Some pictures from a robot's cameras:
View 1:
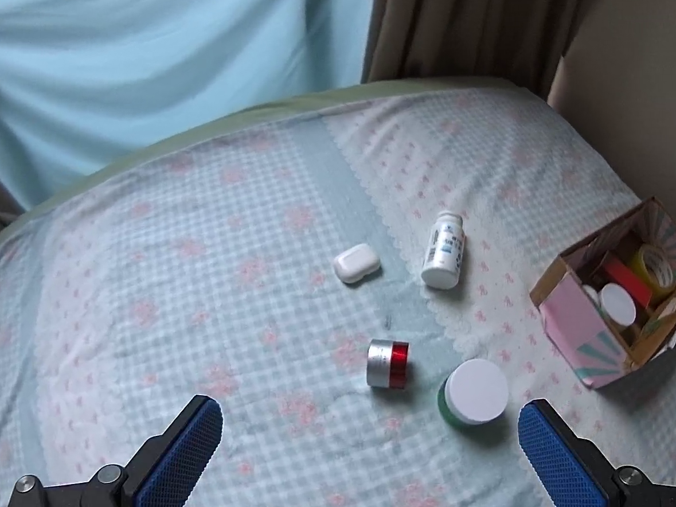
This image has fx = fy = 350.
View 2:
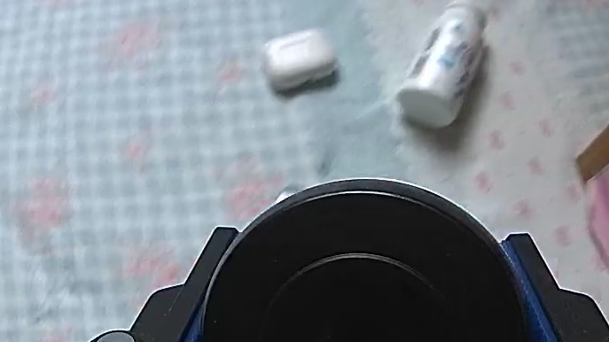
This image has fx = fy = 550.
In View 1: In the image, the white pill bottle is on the right.
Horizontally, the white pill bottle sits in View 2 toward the right.
